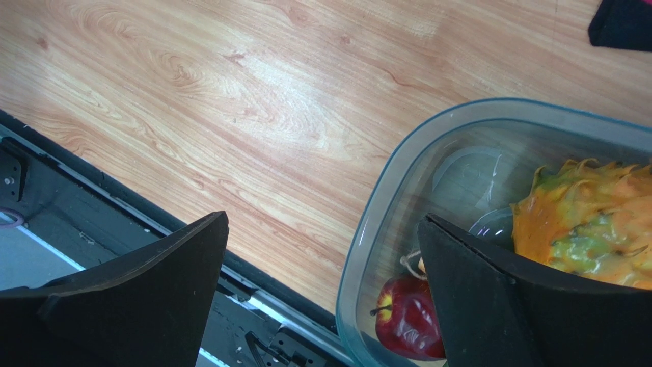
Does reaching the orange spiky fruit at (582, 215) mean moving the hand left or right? Right.
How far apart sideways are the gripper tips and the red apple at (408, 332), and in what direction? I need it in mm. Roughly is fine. Right 69 mm.
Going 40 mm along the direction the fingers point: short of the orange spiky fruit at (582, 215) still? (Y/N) N.
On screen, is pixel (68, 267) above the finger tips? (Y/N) N.
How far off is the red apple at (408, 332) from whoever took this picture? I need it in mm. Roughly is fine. 258 mm.
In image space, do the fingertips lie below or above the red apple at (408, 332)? Above.
